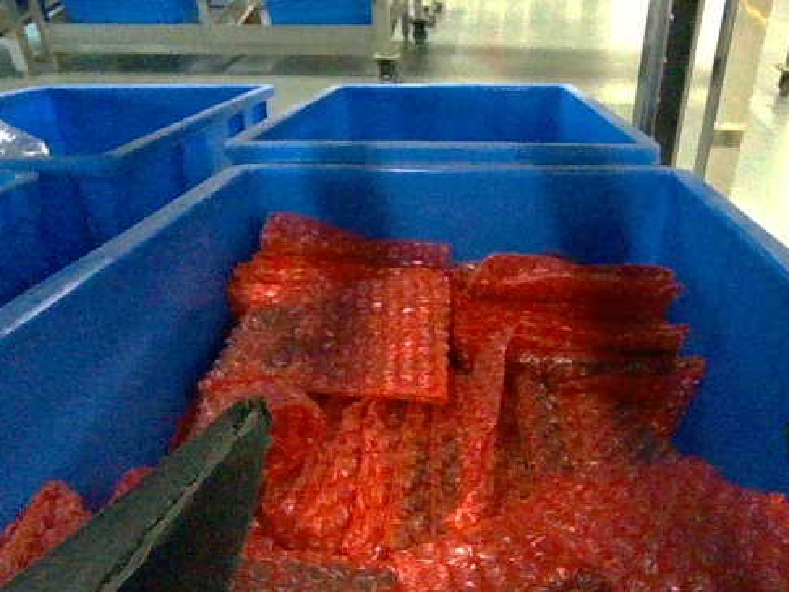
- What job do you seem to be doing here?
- Picking red bubble-wrap pouches from a bin
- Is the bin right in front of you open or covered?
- Open at the top
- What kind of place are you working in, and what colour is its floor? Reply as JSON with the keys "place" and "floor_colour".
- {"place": "warehouse or factory", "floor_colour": "pale grey"}
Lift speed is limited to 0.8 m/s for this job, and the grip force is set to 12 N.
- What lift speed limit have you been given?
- 0.8 m/s
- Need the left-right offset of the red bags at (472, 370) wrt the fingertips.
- 0.4 inches to the left.
